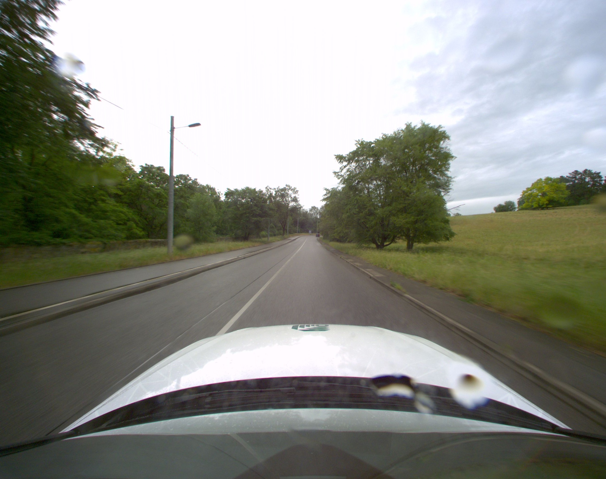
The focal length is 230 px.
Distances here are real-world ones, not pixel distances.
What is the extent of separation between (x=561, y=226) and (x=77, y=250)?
8782cm

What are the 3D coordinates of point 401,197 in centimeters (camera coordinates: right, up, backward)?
(912, 383, -2189)

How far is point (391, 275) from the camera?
871 cm

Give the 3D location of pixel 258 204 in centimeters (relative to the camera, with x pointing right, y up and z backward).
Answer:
(-882, 616, -4140)

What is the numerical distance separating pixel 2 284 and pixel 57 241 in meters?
7.42

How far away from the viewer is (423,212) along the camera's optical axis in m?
18.5

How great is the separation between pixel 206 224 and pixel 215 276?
18272mm

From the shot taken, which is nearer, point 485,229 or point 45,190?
point 45,190

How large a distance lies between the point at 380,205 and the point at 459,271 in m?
18.3

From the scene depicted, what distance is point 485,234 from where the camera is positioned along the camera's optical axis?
53541 mm

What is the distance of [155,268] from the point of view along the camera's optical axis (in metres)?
10.6

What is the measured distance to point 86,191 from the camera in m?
22.7

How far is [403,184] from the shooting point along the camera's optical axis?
18.5m

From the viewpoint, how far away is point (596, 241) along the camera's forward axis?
3597 centimetres

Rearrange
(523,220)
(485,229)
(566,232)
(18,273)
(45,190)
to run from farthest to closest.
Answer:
1. (523,220)
2. (485,229)
3. (566,232)
4. (45,190)
5. (18,273)

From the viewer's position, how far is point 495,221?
69.3m

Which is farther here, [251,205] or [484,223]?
[484,223]

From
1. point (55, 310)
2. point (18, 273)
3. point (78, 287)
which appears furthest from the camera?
point (18, 273)

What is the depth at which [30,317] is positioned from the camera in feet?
14.2

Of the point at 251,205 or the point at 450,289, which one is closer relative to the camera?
the point at 450,289

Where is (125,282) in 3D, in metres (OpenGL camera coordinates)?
(-5.99, -1.44, -7.48)

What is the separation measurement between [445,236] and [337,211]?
1194 cm

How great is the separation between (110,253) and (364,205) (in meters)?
21.6
